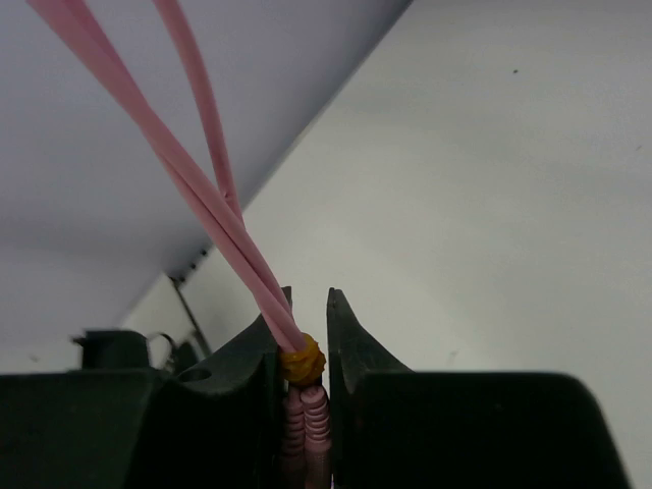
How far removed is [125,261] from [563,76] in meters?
0.665

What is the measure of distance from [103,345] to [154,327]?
225 millimetres

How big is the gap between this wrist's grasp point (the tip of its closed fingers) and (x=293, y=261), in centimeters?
36.7

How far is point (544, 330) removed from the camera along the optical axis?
0.300 metres

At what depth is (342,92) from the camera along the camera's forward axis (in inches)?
26.10

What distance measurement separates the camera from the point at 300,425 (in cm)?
9.7

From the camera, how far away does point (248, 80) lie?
650mm

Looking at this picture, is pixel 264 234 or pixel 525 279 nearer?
pixel 525 279

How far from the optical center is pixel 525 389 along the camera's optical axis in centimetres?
3.2

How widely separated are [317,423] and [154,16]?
62.7 cm

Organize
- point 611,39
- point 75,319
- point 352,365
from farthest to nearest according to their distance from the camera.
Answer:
1. point 75,319
2. point 611,39
3. point 352,365

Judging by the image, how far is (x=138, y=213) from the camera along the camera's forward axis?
25.48 inches

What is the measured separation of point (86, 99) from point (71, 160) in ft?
0.292

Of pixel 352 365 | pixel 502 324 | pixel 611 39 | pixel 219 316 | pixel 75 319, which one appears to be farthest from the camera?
pixel 75 319

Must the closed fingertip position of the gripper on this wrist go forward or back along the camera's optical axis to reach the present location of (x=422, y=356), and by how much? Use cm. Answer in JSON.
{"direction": "forward", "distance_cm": 20.0}

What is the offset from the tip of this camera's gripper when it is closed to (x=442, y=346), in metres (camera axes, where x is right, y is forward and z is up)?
(0.103, 0.192, -0.065)

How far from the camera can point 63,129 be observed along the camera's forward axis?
1.812ft

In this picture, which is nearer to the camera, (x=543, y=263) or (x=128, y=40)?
(x=543, y=263)

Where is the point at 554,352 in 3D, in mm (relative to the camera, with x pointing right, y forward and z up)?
(164, 289, -76)

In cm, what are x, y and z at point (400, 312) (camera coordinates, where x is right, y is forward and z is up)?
(6.9, 38.4, -6.2)

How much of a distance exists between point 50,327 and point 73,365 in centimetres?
8.6

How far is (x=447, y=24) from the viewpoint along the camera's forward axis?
1.909ft

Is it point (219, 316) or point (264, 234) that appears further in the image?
point (264, 234)

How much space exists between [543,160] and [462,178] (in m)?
0.078

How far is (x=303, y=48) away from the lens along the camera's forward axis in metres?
0.673

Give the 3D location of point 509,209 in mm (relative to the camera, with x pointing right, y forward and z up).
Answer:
(168, 369, 35)

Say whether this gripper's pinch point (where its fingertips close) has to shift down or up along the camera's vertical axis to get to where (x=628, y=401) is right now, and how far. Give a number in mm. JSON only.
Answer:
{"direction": "down", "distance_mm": 78}
